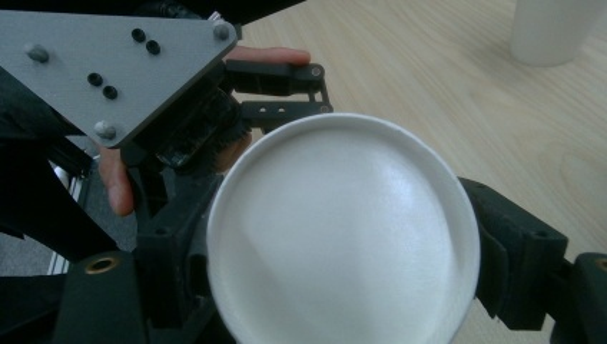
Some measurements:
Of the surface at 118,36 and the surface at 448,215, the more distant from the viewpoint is the surface at 118,36.
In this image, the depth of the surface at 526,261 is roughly 6.6 centimetres.
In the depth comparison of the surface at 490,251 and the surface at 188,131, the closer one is the surface at 490,251.
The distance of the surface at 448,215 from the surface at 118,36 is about 11.7 centimetres.
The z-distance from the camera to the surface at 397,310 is 7.2 centimetres.
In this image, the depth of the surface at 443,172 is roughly 7.5 centimetres.
